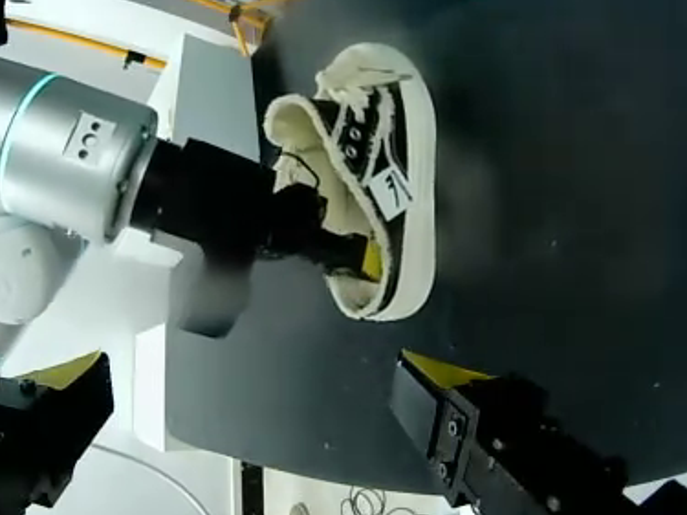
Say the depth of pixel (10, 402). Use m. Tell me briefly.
Pixel (10, 402) lies at roughly 0.054 meters from the camera.
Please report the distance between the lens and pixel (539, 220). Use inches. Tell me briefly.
Pixel (539, 220) appears at a camera distance of 9.5 inches.
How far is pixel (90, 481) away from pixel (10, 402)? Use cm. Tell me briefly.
Straight-line distance, pixel (90, 481) to pixel (10, 402): 168.1 centimeters.
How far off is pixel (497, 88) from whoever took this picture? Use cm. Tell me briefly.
The distance between the lens and pixel (497, 88) is 27.3 centimeters.
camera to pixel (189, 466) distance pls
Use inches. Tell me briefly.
The camera sees pixel (189, 466) at a depth of 56.8 inches.
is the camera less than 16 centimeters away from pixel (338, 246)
no
